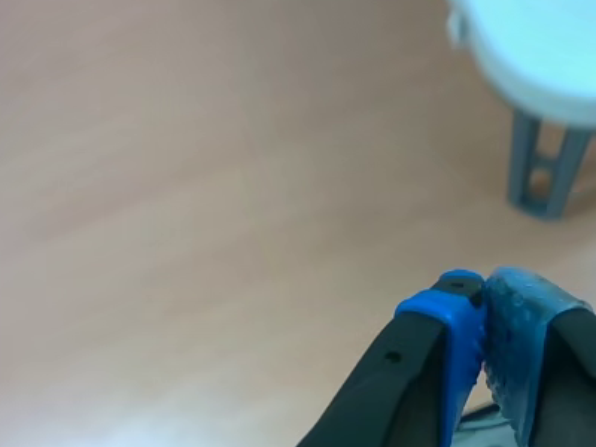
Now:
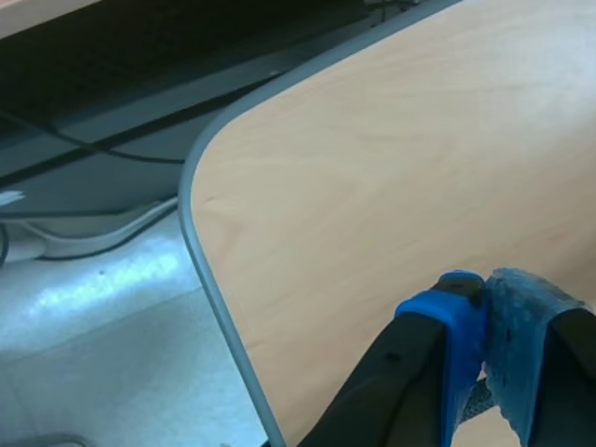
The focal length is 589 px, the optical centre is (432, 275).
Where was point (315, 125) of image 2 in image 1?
out of view
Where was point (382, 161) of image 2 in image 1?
out of view
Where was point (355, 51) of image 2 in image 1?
out of view
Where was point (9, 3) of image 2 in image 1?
hidden
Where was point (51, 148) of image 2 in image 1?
out of view
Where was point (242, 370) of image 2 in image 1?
out of view
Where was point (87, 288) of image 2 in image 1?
out of view
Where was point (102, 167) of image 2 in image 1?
out of view
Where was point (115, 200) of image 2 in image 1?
out of view
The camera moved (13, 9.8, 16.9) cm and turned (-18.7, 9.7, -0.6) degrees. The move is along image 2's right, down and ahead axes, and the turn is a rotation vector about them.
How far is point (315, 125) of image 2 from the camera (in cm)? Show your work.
In image 1: out of view, so can't triangulate
Depth ≈ 27.9 cm
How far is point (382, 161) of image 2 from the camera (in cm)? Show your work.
In image 1: out of view, so can't triangulate
Depth ≈ 28.3 cm
